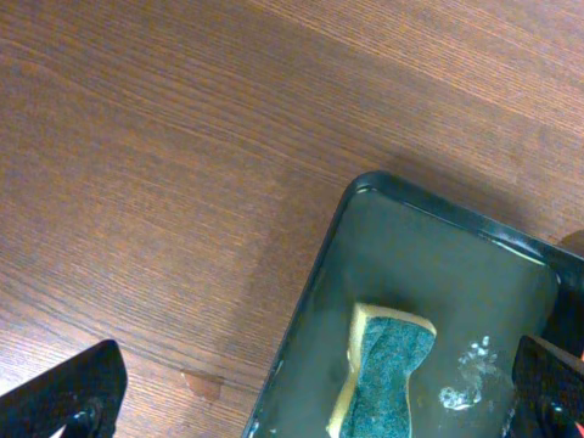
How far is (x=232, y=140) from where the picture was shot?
0.30m

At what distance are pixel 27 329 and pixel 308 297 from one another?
7.90 inches

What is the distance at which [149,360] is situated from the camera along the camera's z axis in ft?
0.95

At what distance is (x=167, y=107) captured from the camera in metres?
0.30

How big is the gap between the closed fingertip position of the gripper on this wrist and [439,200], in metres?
0.19

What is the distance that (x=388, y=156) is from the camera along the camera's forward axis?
295mm

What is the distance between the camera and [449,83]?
297mm

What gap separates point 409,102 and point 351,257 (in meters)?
0.13

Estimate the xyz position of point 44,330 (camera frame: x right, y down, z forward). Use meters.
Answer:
(-0.175, 0.079, 0.293)

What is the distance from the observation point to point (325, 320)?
0.29 meters

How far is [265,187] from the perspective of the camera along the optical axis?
0.967 feet

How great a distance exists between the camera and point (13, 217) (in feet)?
0.97

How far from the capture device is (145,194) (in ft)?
0.97

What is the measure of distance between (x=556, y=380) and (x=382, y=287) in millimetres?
213

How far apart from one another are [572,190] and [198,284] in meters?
0.29

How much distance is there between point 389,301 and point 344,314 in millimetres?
35

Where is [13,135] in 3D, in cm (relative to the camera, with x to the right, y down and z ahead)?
(-20.0, -6.0, 29.9)

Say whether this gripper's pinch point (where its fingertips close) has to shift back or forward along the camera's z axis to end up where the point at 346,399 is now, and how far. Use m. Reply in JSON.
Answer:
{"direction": "forward", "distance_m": 0.169}

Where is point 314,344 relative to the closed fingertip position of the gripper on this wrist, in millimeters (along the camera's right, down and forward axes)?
(10, 57, 190)

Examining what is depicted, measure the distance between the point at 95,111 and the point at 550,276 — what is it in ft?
1.18

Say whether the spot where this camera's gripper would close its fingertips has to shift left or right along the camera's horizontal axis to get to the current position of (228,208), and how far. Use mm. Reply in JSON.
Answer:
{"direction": "left", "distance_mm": 53}

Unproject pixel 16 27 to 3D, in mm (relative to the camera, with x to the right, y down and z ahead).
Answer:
(-201, -140, 303)
